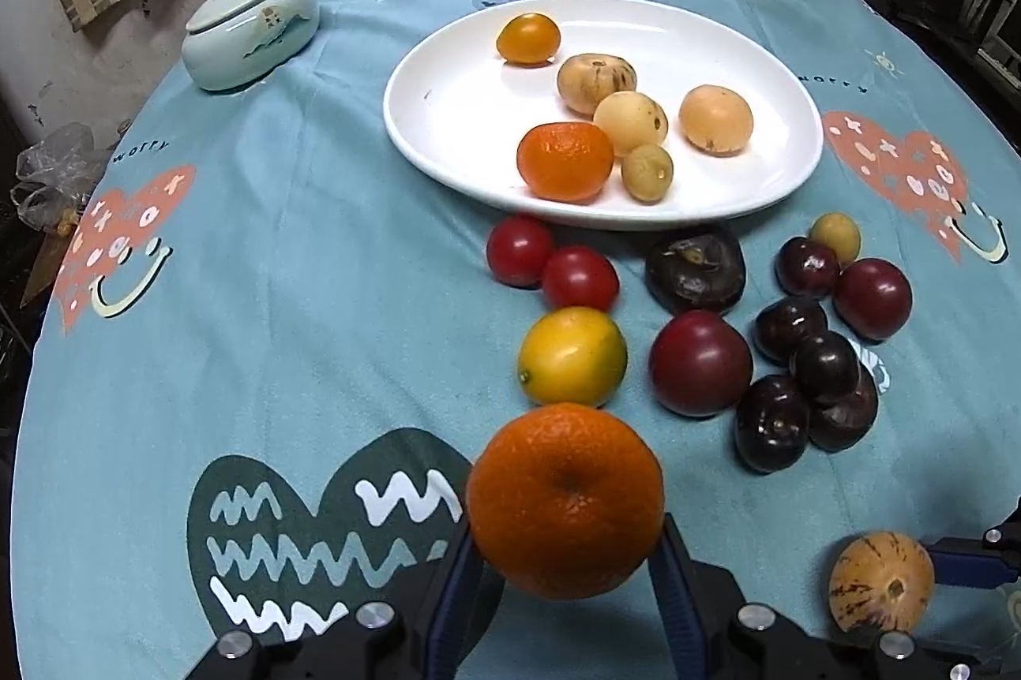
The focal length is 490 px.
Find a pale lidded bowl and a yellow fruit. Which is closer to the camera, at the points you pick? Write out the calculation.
Pale lidded bowl: at (249, 39), depth ≈ 25.0 cm
Yellow fruit: at (572, 356), depth ≈ 16.3 cm
Comparison: 16.3 < 25.0
Answer: yellow fruit
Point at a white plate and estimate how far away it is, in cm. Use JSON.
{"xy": [439, 128], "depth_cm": 24.0}
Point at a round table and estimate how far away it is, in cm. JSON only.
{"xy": [264, 342], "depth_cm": 19.4}
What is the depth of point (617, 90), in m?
0.224
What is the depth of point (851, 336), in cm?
20.7
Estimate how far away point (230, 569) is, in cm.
15.7
